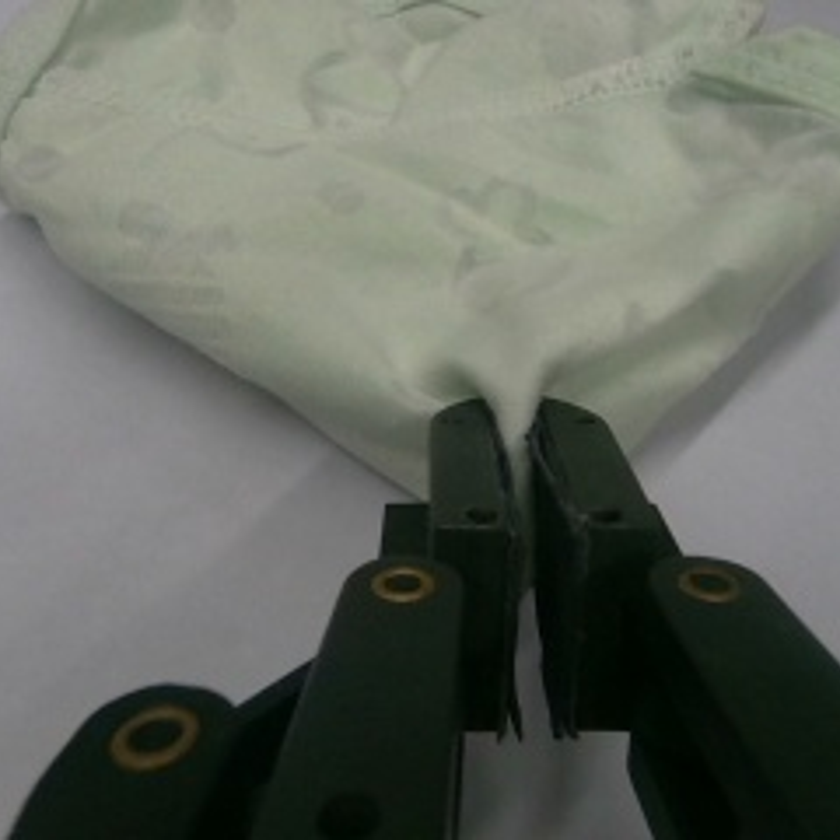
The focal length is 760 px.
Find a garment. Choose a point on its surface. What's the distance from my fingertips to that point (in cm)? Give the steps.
Where the fingertips would meet: pixel (499, 470), depth ≈ 11.4 cm
Garment: pixel (435, 201), depth ≈ 11.2 cm
Ahead = object depth − fingertip depth = 11.2 − 11.4 = -0.2 cm
Right of the fingertips ≈ -0.9 cm
Down from the fingertips ≈ -4.0 cm
Straight-line distance = √(ahead² + right² + down²) = √((-0.2)² + (-0.9)² + (-4.0)²) = 4.1 cm
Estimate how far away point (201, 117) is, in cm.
11.9
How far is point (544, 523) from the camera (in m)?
0.082
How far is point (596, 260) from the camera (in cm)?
10.4
